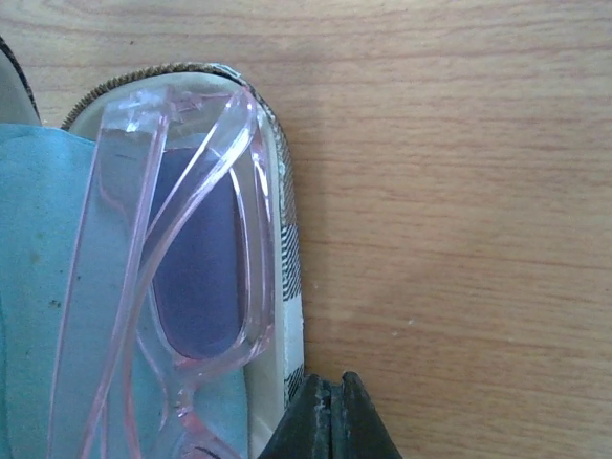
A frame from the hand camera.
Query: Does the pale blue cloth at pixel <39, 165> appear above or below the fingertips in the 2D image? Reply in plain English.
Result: The pale blue cloth at pixel <39, 165> appears above the fingertips in the 2D image.
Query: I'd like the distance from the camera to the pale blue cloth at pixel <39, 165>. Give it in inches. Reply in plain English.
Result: The pale blue cloth at pixel <39, 165> sits about 3.7 in away.
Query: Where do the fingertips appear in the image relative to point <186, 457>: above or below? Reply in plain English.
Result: In the image, the fingertips are above point <186, 457>.
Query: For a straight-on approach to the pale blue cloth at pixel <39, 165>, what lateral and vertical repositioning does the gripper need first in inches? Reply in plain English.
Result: Slide 2.7 in to the left and 1.9 in up.
